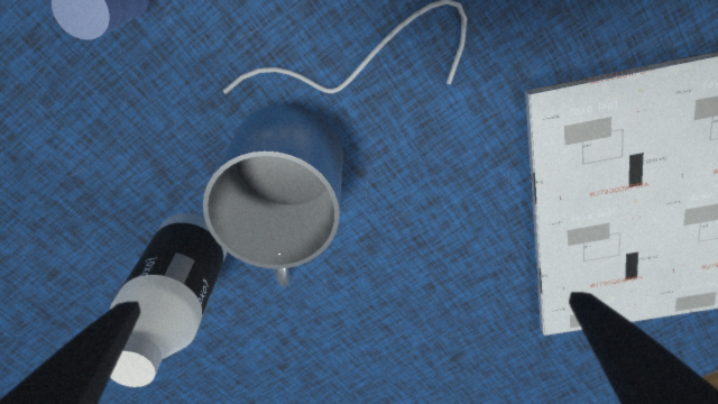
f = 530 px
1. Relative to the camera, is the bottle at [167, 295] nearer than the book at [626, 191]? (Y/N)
Y
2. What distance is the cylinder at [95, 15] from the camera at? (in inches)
approximately 11 in
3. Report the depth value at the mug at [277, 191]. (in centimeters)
approximately 41 cm
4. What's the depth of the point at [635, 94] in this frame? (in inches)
approximately 14 in
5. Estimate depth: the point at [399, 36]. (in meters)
approximately 0.36 m
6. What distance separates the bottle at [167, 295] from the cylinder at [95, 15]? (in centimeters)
approximately 17 cm
